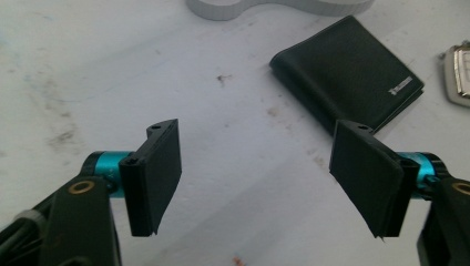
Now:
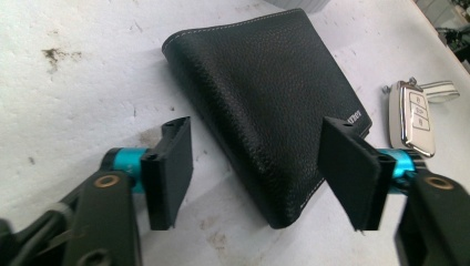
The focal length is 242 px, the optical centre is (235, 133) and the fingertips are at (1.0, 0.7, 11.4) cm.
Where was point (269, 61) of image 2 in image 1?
[333, 57]
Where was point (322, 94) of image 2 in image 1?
[375, 70]
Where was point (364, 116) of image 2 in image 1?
[415, 80]
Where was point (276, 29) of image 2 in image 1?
[335, 34]
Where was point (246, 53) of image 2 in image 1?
[318, 55]
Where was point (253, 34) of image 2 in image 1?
[320, 43]
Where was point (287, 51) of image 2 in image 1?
[344, 47]
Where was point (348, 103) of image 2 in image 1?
[399, 72]
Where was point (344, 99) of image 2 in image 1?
[395, 70]
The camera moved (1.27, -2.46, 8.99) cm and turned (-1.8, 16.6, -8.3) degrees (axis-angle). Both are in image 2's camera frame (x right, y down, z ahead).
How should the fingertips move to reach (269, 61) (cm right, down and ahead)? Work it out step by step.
Same point in image 1: (333, 57)
Lens distortion: small
Without the rotation = (333, 57) rotated by (1.8, -16.6, 8.3) degrees = (268, 64)
Parallax in y = 64 - 61 = 3 px, too small to triangulate
Estimated depth: about 13.1 cm
Right of the camera = (x - centre x) * depth / focal length = (269 - 235) * 13.1 / 242 = 1.8 cm
Down from the camera = (y - centre y) * depth / focal length = (61 - 133) * 13.1 / 242 = -3.9 cm
From the fingertips = (right, down, depth) - fingertips = (1.8, -3.9, 13.1) - (1.0, 0.7, 11.4) = (0.8, -4.6, 1.7) cm
Between the fingers? no
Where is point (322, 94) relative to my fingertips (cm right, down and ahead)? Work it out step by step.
Same point in image 1: (375, 70)
Lens distortion: small
Without the rotation = (375, 70) rotated by (1.8, -16.6, 8.3) degrees = (301, 83)
Parallax in x = 301 - 322 = -21 px
Pixels from centre = 301 - 235 = 66 px
Depth = (focal length * move right - pixels from centre * move ahead) / parallax = (242 * 1.27 - 66 * 8.99) / (-21) = (307.34 - 593.34) / (-21) = -286 / (-21) = 13.6 cm
Right of the camera = (x - centre x) * depth / focal length = (322 - 235) * 13.6 / 242 = 4.9 cm
Down from the camera = (y - centre y) * depth / focal length = (94 - 133) * 13.6 / 242 = -2.2 cm
From the fingertips = (right, down, depth) - fingertips = (4.9, -2.2, 13.6) - (1.0, 0.7, 11.4) = (3.9, -2.9, 2.2) cm
Between the fingers? no
